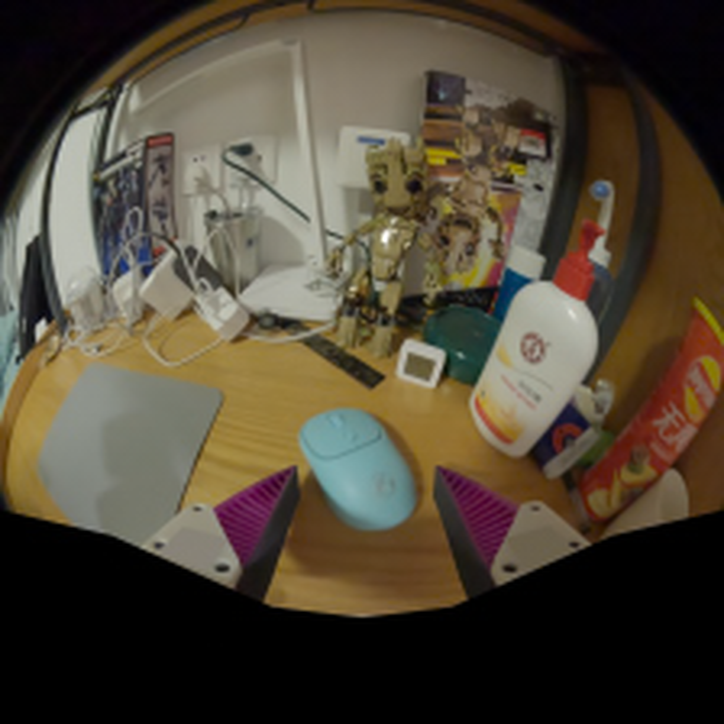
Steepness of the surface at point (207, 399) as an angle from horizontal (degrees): 0 deg
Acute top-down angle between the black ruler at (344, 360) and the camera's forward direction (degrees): 52 deg
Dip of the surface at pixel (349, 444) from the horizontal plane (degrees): 8 deg
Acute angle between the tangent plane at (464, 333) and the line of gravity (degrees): 89 deg
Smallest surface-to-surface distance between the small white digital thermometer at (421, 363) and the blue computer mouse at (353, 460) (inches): 3 inches
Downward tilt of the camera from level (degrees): 40 deg
